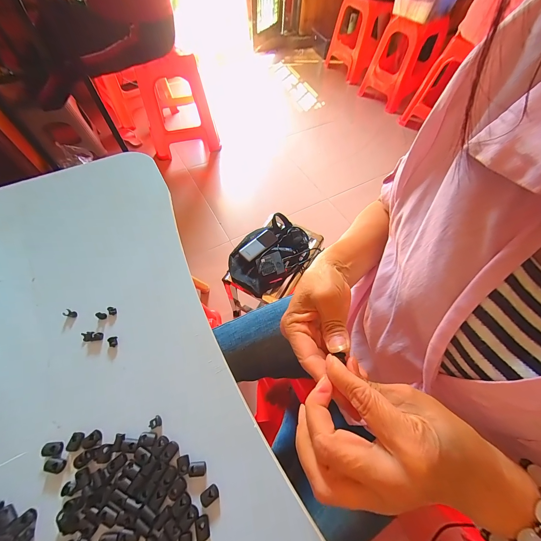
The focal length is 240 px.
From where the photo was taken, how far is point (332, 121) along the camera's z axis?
1609mm

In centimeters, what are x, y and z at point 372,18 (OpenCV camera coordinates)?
(61.2, -151.2, 146.1)

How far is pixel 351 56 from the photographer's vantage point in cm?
167.0

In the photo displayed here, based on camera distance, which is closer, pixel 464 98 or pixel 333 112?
pixel 464 98

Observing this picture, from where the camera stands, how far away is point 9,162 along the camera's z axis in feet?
3.489

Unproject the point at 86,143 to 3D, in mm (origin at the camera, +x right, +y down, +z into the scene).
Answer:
(-967, -666, 1279)

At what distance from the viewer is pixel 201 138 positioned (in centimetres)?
136.3

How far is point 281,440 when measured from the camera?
50.8cm

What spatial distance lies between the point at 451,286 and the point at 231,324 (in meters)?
0.314

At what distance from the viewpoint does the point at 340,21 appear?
1.645 m

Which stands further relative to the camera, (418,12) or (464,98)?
(418,12)

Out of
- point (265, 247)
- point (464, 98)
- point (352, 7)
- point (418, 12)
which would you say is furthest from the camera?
point (352, 7)

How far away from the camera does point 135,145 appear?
142.6cm

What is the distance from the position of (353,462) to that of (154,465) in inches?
7.40

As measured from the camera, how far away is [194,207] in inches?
47.69

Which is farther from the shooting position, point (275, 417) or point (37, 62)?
point (37, 62)

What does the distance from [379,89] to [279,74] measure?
2.354 ft

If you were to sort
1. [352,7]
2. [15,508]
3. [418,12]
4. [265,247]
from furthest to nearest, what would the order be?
[352,7] → [418,12] → [265,247] → [15,508]

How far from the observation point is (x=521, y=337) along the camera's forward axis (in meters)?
0.173

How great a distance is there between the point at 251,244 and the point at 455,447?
0.653 meters

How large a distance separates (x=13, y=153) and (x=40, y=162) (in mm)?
85

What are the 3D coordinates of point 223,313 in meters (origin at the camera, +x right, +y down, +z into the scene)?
(-0.198, 0.180, 1.017)

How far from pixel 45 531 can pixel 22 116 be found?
1553mm
